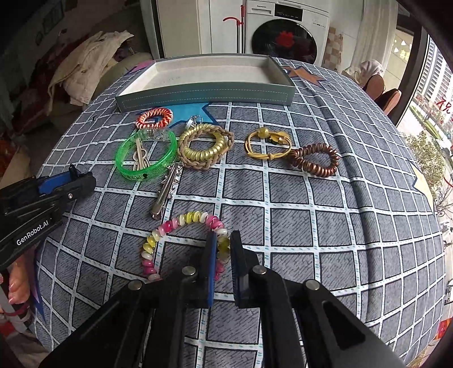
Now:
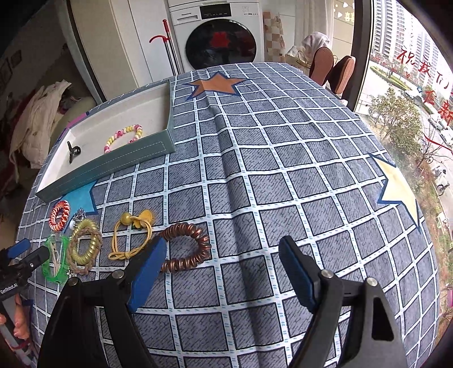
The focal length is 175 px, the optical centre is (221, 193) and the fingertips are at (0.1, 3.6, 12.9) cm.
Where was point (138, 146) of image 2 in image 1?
[264, 88]
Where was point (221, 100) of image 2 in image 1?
[313, 88]
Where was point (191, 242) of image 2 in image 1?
[322, 161]
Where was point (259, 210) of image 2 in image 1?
[357, 157]
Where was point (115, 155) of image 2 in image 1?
[237, 87]
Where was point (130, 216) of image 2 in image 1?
[269, 132]
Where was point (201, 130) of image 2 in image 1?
[307, 100]
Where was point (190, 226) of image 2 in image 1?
[328, 147]
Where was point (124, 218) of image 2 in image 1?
[262, 131]
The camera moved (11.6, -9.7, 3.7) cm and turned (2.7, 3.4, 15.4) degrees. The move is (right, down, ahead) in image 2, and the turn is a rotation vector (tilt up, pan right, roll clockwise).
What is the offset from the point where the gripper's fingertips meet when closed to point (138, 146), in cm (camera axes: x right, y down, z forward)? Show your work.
In image 1: (264, 88)
Lens distortion: too large to triangulate
Estimated depth: about 18.8 cm
Right of the camera: about -10.0 cm
Down from the camera: about -5.6 cm
From the fingertips = (right, down, depth) - fingertips = (-10.0, -5.6, 18.8) - (0.1, 3.6, 12.9) = (-10.1, -9.2, 5.9) cm
Would closing now pinch that exact spot? no
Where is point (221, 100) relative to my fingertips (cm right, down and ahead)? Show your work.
In image 1: (313, 88)
Lens distortion: too large to triangulate
Estimated depth: about 27.3 cm
Right of the camera: about 0.0 cm
Down from the camera: about -16.1 cm
From the fingertips = (right, down, depth) - fingertips = (0.0, -16.1, 27.3) - (0.1, 3.6, 12.9) = (-0.1, -19.7, 14.4) cm
Would closing now pinch that exact spot? no
